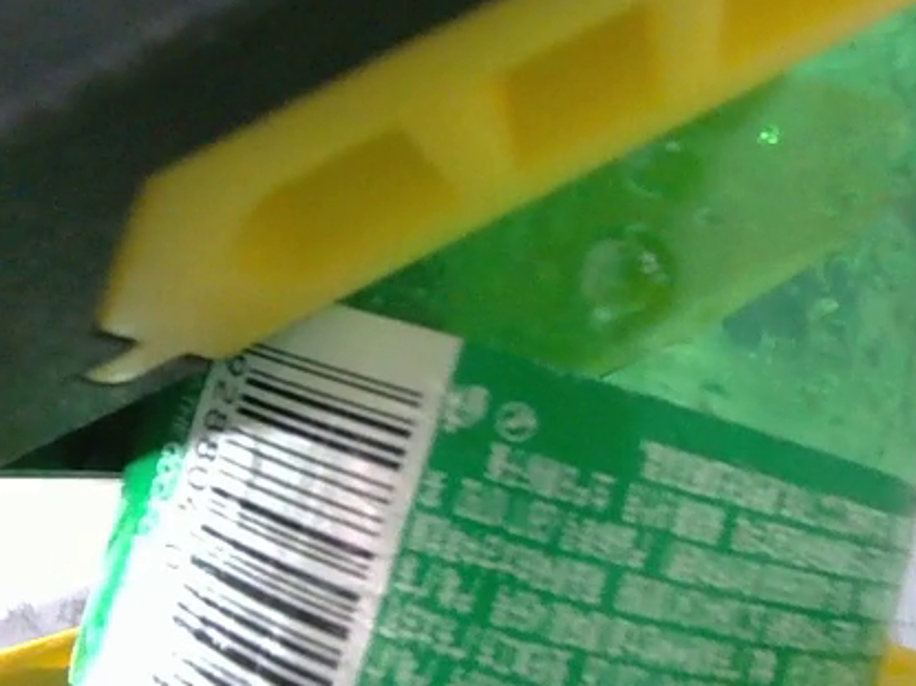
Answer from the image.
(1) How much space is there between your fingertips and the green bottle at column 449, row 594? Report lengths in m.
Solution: 0.044
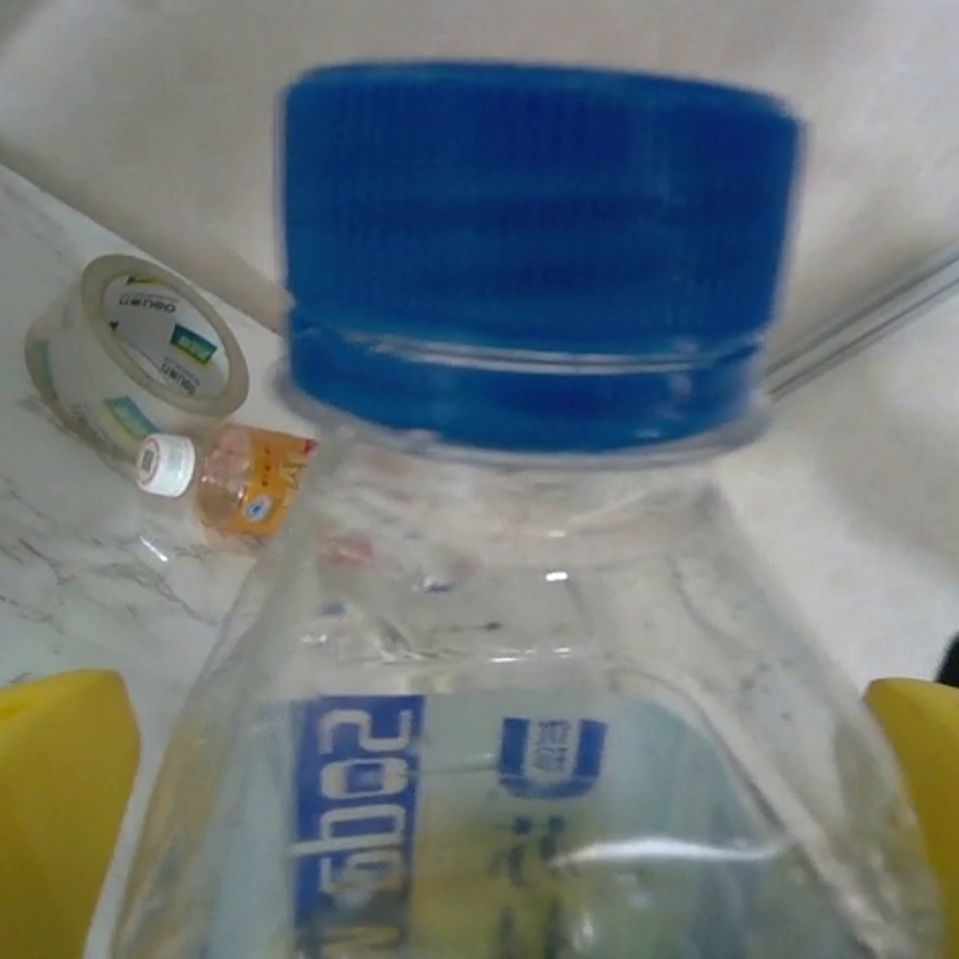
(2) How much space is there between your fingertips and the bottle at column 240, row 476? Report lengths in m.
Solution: 0.328
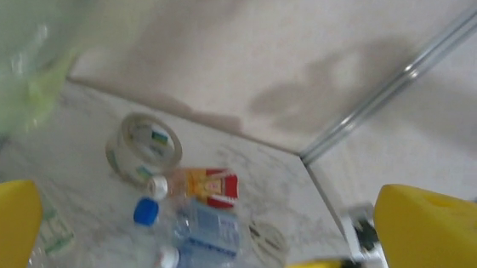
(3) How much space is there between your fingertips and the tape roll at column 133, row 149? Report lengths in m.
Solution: 0.366
